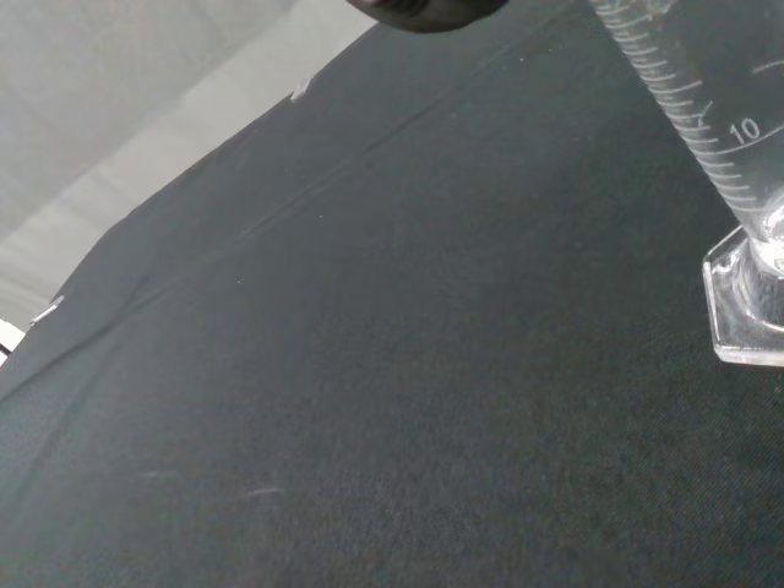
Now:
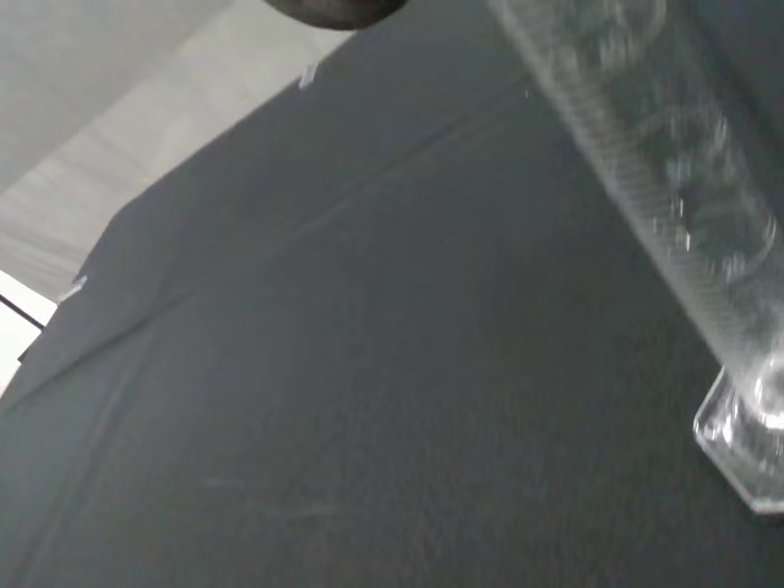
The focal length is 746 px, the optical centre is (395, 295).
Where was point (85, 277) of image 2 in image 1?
[61, 297]
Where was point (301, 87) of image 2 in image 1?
[293, 99]
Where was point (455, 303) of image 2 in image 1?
[433, 260]
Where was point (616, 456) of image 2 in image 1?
[618, 389]
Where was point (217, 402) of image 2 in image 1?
[170, 393]
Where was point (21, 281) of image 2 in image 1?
[17, 328]
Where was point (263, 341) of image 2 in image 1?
[226, 327]
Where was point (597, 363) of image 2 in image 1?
[594, 294]
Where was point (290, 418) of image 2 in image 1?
[245, 398]
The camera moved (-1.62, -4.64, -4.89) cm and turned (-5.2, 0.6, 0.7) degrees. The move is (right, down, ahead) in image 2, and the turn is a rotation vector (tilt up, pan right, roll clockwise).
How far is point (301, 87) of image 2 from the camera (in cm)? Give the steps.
Same point in image 1: (293, 99)
Lens distortion: small
Corrected for the turn = (293, 99) rotated by (5.2, -0.6, -0.7) degrees = (279, 26)
Shift in y = 26 − 87 = -61 px
Pixels from centre = 26 − 295 = -269 px
Depth = (focal length × move down − pixels from centre × move ahead) ÷ shift = (746 × (-4.64) − (-269) × (-4.89)) ÷ (-61) = (-3461.44 − 1315.41) ÷ (-61) = -4776.85 ÷ (-61) = 78.3 cm
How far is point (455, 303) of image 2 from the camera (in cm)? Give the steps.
Same point in image 1: (433, 260)
Lens distortion: small
Corrected for the turn = (433, 260) rotated by (5.2, -0.6, -0.7) degrees = (425, 191)
Shift in y = 191 − 303 = -112 px
Pixels from centre = 191 − 295 = -104 px
Depth = (focal length × move down − pixels from centre × move ahead) ÷ shift = (746 × (-4.64) − (-104) × (-4.89)) ÷ (-112) = (-3461.44 − 508.56) ÷ (-112) = -3970 ÷ (-112) = 35.4 cm
